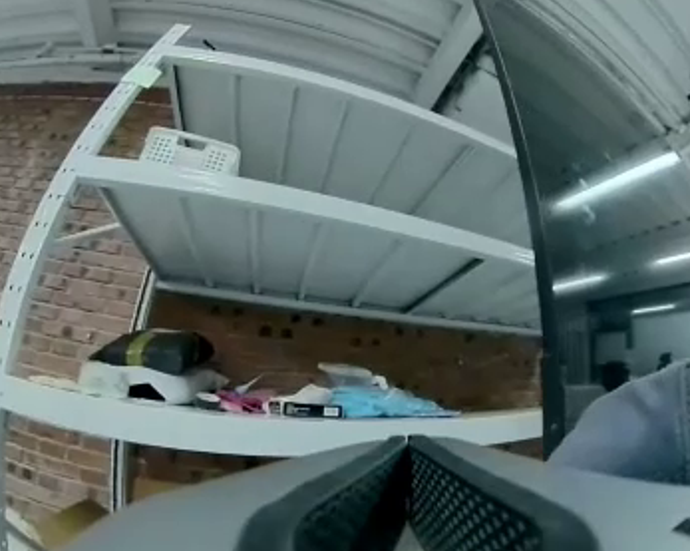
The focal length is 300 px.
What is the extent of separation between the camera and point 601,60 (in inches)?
47.64

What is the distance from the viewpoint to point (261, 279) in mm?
1002

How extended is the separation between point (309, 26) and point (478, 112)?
1075mm

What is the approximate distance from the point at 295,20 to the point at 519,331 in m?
2.10

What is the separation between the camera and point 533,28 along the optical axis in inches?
13.72

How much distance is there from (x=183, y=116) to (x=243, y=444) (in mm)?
1003

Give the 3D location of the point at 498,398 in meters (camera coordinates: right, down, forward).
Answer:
(0.730, 0.606, 1.264)

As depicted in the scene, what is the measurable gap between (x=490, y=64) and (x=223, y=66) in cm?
130.2

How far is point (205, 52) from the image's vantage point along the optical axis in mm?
705

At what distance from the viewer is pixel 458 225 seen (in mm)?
1339

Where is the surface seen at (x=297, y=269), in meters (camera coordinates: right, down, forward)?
(-0.144, -0.018, 0.913)

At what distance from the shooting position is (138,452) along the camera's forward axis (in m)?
0.85

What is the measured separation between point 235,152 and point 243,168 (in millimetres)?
377

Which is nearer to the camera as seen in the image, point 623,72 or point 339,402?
point 339,402

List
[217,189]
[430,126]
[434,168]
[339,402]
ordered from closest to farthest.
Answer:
[217,189] < [339,402] < [430,126] < [434,168]

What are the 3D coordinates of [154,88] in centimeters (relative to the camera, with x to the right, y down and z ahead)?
(-110.0, -103.9, 145.8)

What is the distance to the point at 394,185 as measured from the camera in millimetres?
1140

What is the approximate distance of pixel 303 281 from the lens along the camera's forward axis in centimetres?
97.5

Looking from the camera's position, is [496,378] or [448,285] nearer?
[448,285]

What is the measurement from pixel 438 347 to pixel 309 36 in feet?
6.03

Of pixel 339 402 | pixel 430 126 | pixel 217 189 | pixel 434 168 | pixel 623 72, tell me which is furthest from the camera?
pixel 623 72

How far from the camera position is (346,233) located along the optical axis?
70.2 centimetres

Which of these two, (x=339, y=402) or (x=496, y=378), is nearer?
(x=339, y=402)
